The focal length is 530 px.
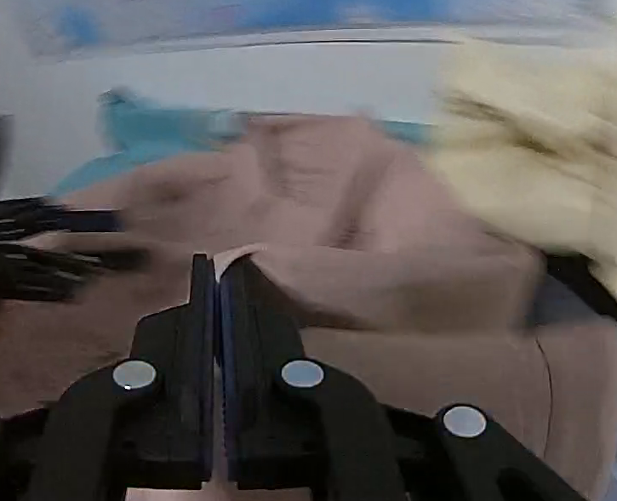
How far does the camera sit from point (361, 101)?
1.764 feet

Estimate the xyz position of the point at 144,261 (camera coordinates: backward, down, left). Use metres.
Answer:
(-0.354, 0.010, 0.114)

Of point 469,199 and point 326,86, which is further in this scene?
point 326,86

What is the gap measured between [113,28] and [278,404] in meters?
0.736

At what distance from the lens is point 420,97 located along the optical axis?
0.494m

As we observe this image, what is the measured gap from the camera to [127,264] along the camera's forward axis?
1.127 ft

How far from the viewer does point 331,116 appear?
0.552 m

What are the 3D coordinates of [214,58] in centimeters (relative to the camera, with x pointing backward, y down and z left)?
(-61.1, -23.8, 11.5)

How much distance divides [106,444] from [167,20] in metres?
0.646

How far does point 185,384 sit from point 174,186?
0.493 m

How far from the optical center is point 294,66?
55.2cm

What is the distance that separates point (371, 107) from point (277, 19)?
5.48 inches

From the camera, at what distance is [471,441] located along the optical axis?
72mm

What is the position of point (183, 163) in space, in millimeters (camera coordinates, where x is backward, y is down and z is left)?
(-577, -98, 142)

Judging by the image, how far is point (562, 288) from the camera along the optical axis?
0.376 m

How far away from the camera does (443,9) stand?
0.418m

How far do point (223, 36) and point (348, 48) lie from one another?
0.170 meters

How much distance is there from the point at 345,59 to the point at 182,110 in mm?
286

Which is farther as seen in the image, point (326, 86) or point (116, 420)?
point (326, 86)

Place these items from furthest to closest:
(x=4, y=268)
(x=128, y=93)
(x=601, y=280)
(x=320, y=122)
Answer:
(x=128, y=93) → (x=320, y=122) → (x=601, y=280) → (x=4, y=268)

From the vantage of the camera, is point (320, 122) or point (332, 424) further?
point (320, 122)

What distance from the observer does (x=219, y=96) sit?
25.73 inches

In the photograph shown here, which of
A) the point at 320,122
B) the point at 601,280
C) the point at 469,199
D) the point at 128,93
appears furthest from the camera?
the point at 128,93
